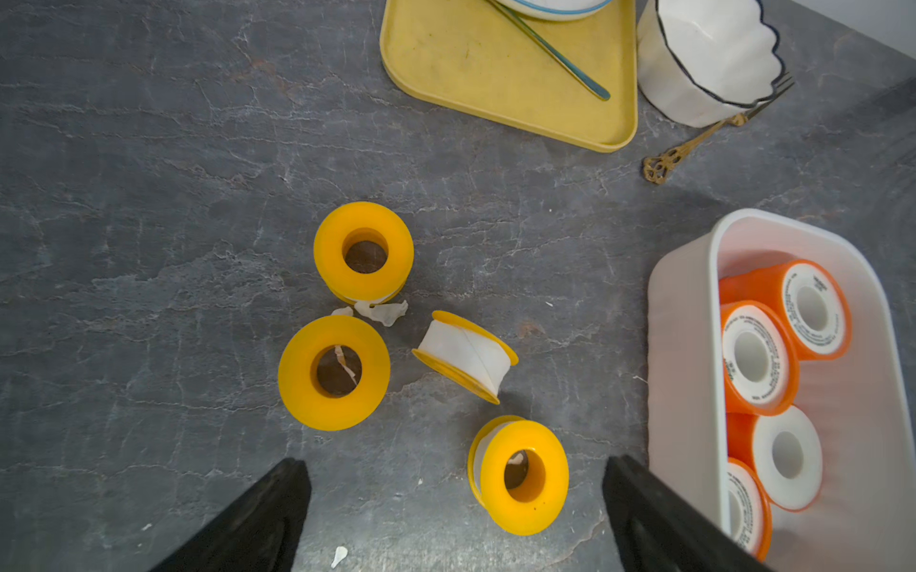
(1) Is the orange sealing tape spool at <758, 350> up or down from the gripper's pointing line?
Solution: down
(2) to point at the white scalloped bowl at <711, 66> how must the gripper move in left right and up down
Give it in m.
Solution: 0.256 right / 0.130 up
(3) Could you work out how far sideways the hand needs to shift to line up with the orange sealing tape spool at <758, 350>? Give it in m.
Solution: 0.209 right
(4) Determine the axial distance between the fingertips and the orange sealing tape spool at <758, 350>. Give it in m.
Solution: 0.115
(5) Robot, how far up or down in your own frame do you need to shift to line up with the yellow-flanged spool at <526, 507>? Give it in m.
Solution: 0.103 down
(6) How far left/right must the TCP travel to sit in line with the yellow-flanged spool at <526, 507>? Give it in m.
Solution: 0.042 right
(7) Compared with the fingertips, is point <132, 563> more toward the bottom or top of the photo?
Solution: bottom
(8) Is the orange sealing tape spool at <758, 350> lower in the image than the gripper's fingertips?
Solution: no
